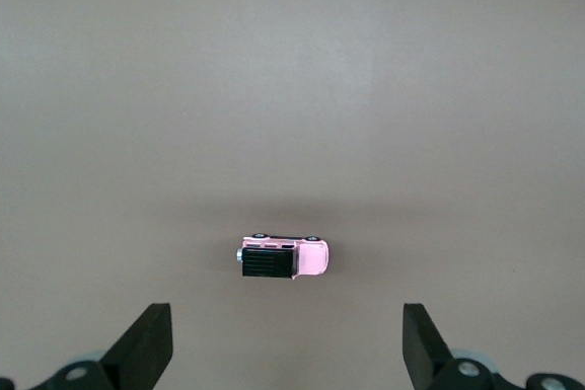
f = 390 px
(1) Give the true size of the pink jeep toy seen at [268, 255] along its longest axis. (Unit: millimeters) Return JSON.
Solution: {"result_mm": 129}
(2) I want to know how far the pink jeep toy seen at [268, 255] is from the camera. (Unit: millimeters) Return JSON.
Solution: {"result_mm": 552}
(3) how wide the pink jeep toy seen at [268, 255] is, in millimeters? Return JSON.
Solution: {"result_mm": 56}
